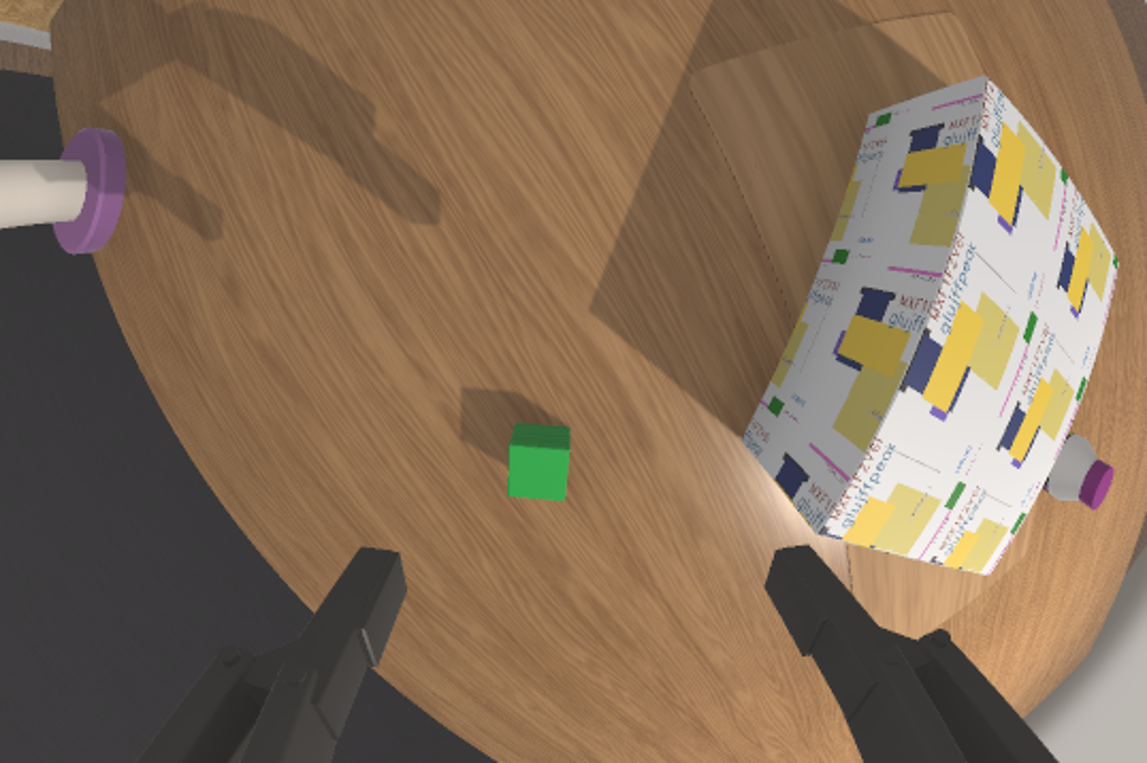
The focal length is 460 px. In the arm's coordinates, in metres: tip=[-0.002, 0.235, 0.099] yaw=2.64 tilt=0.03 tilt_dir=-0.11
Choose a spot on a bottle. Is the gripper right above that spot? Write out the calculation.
Bottle: pixel (1064, 467)
Spot straight below the gripper: (581, 408)
Gap right in the picture ~ 0.310 m
Gap up in the picture ~ -0.017 m
Picture right, in the arm's axes = (cos(yaw), sin(yaw)) = (cos(2.64), sin(2.64)) = (-0.877, 0.481)
Picture up, in the arm's axes = (-sin(yaw), cos(yaw)) = (-0.481, -0.877)
Move = gap right * picture right + gap up * picture up = 0.310 * (-0.877, 0.481) + (-0.017) * (-0.481, -0.877) = (-0.264, 0.164) m
New position = tip + move = (-0.002, 0.235) + (-0.264, 0.164) = (-0.266, 0.399) m
Length of the move = sqrt((-0.264)**2 + 0.164**2) = 0.311 m
Lined up (within 0.02 m)? 0.311 >= 0.02, so no
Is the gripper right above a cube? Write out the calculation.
Cube: pixel (538, 461)
Spot straight below the gripper: (581, 408)
Gap right in the picture ~ -0.019 m
Gap up in the picture ~ -0.015 m
Picture right, in the arm's axes = (cos(yaw), sin(yaw)) = (cos(2.64), sin(2.64)) = (-0.877, 0.481)
Picture up, in the arm's axes = (-sin(yaw), cos(yaw)) = (-0.481, -0.877)
Move = gap right * picture right + gap up * picture up = -0.019 * (-0.877, 0.481) + (-0.015) * (-0.481, -0.877) = (0.024, 0.004) m
New position = tip + move = (-0.002, 0.235) + (0.024, 0.004) = (0.022, 0.239) m
Length of the move = sqrt(0.024**2 + 0.004**2) = 0.024 m
Lined up (within 0.02 m)? 0.024 >= 0.02, so no
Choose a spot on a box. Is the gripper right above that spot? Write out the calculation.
Box: pixel (939, 335)
Spot straight below the gripper: (581, 408)
Gap right in the picture ~ 0.119 m
Gap up in the picture ~ 0.060 m
Picture right, in the arm's axes = (cos(yaw), sin(yaw)) = (cos(2.64), sin(2.64)) = (-0.877, 0.481)
Picture up, in the arm's axes = (-sin(yaw), cos(yaw)) = (-0.481, -0.877)
Move = gap right * picture right + gap up * picture up = 0.119 * (-0.877, 0.481) + 0.060 * (-0.481, -0.877) = (-0.133, 0.005) m
New position = tip + move = (-0.002, 0.235) + (-0.133, 0.005) = (-0.135, 0.240) m
Length of the move = sqrt((-0.133)**2 + 0.005**2) = 0.133 m
Lined up (within 0.02 m)? 0.133 >= 0.02, so no
